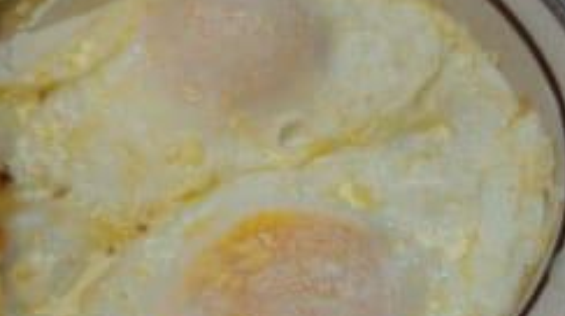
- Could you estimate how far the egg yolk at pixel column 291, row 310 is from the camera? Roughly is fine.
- About 43 cm
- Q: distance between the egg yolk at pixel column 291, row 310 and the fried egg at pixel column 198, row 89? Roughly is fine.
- About 7 cm
